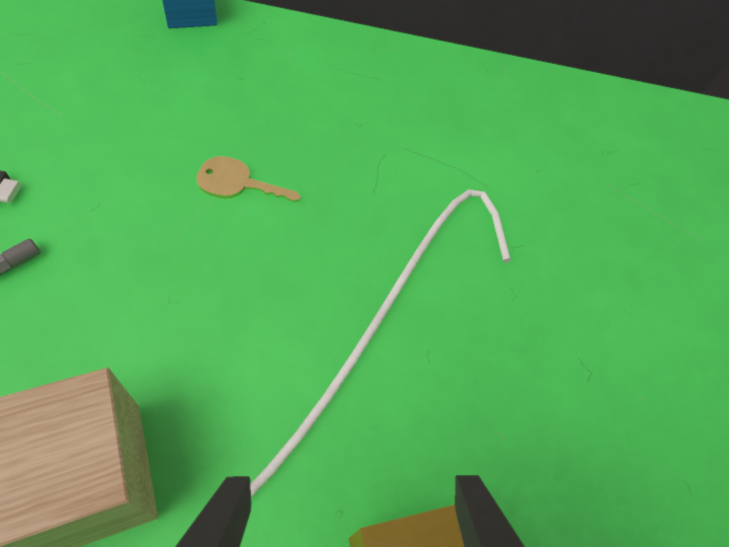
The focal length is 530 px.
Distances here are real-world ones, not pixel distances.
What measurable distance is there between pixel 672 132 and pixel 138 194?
1.120 ft

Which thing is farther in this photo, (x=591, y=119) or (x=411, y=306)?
(x=591, y=119)

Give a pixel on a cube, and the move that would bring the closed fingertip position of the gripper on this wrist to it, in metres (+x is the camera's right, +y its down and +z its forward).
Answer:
[72, 463], offset (-0.089, 0.011, 0.048)

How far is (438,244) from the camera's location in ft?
0.934

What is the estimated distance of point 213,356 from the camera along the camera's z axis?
237 mm

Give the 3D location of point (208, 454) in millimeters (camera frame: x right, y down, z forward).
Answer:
(-64, 74, 216)

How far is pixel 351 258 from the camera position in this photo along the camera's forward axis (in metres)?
0.273

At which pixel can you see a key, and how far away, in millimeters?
(235,180), 286 millimeters

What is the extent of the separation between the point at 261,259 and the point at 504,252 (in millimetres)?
128

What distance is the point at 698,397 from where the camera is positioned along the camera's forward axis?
0.845 ft

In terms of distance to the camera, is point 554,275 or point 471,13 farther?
point 471,13

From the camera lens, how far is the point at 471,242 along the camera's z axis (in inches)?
11.35

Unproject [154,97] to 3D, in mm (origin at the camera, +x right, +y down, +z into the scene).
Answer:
(-124, -104, 313)

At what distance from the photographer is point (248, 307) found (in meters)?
0.251

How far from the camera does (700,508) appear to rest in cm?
23.0

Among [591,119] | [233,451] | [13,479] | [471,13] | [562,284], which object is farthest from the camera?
[471,13]

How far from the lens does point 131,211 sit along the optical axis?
0.271m

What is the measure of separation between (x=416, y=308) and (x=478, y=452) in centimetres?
7.3

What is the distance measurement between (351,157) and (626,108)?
7.91 inches
